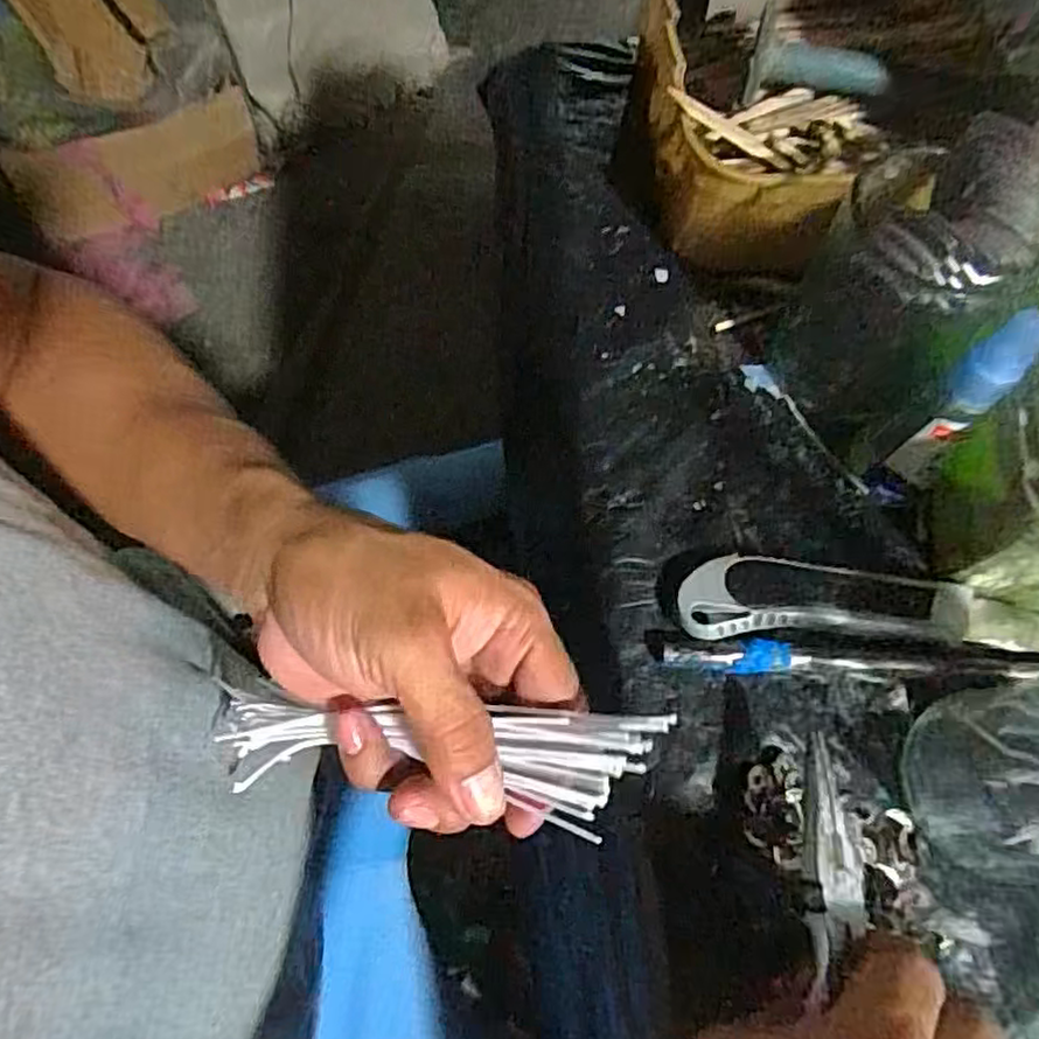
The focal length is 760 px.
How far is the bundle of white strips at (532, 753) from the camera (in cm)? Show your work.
Edges: (216, 742), (646, 773)
Real size ≈ 15.6 cm
Size in the image = sqrt((646 - 216)^2 + (773 - 742)^2) = 431 px
Distance = focal length * real size / size in the image = 760 * 15.6 / 431 = 27.5 cm
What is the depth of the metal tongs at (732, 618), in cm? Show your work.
Edges: (676, 596), (972, 600)
Real size ≈ 12.1 cm
Size in the image = sqrt((972 - 676)^2 + (600 - 596)^2) = 296 px
Distance = focal length * real size / size in the image = 760 * 12.1 / 296 = 31.1 cm
